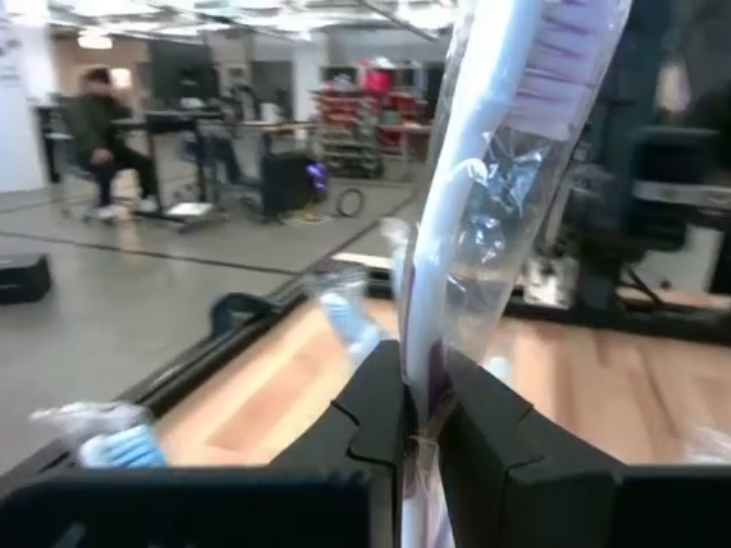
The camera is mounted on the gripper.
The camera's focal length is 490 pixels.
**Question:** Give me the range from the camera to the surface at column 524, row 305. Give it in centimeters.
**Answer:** 62.5

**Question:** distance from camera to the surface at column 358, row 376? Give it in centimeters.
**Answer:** 8.8

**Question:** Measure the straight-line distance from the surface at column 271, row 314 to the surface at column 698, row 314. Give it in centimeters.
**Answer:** 51.6

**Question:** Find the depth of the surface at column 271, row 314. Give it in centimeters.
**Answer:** 61.5

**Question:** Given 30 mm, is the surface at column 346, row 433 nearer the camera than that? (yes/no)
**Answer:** No.

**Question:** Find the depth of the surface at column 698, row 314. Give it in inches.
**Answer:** 22.8

